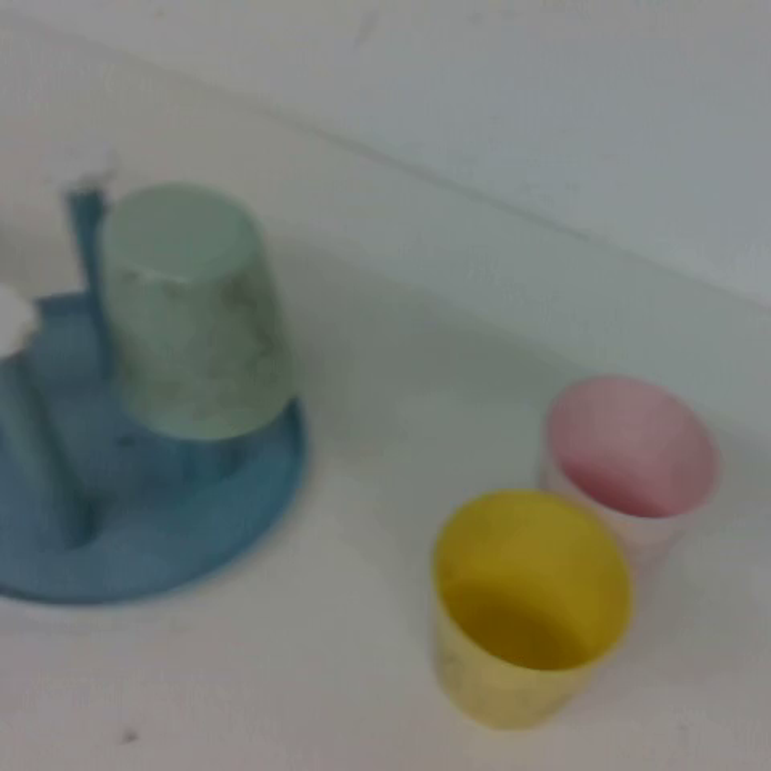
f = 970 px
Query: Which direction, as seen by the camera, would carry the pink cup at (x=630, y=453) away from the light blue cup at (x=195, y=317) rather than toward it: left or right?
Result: right
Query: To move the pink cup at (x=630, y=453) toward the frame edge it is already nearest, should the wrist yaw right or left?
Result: left
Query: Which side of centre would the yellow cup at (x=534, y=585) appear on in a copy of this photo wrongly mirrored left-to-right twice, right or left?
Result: right
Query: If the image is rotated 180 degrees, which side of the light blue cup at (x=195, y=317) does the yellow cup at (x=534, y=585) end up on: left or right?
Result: left
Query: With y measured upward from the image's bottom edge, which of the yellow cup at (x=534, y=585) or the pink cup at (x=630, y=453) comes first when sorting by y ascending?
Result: the yellow cup
